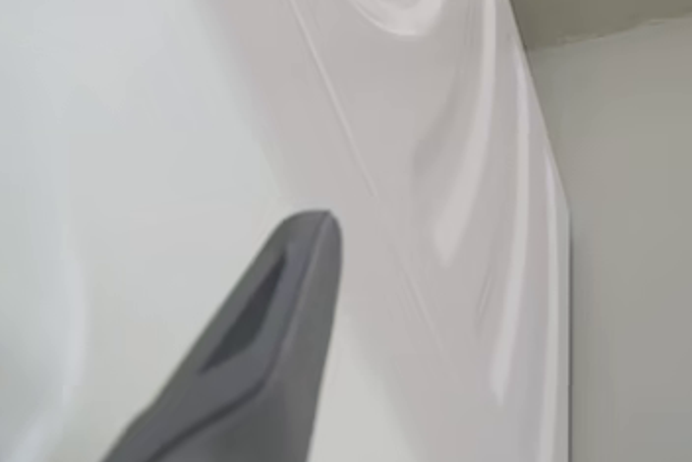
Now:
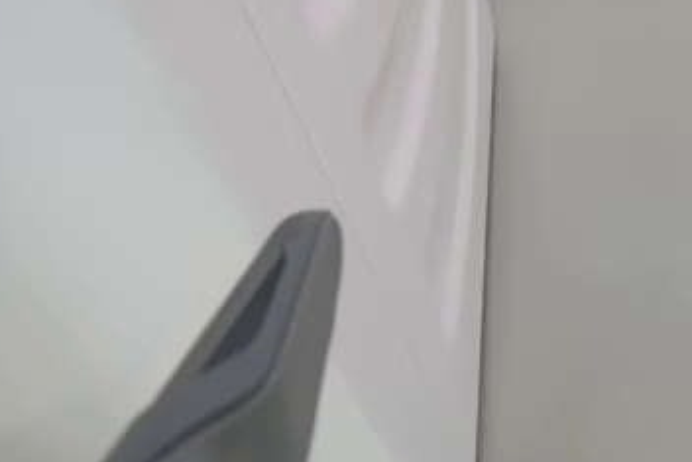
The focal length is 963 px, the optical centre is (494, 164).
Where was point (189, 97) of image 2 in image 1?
[363, 331]
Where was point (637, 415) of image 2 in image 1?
out of view
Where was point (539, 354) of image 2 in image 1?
out of view
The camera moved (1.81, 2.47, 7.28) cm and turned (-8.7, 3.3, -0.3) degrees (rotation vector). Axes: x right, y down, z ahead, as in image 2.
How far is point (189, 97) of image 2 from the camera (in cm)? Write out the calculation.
Same point in image 1: (363, 331)
Lens distortion: small
With the camera's turn undone = (363, 331) rotated by (8.7, -3.3, 0.3) degrees = (308, 183)
Disparity in x = 308 − 189 = 119 px
Pixels from centre = 308 − 494 = -186 px
Depth = (focal length × move right − pixels from centre × move ahead) / disparity = (963 × 1.81 − (-186) × 7.28) / 119 = (1743.03 − (-1354.08)) / 119 = 3097.11 / 119 = 26.0 cm
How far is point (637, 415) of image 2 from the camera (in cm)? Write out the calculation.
Same point in image 1: out of view, so can't triangulate
Depth by eye ≈ 52.4 cm
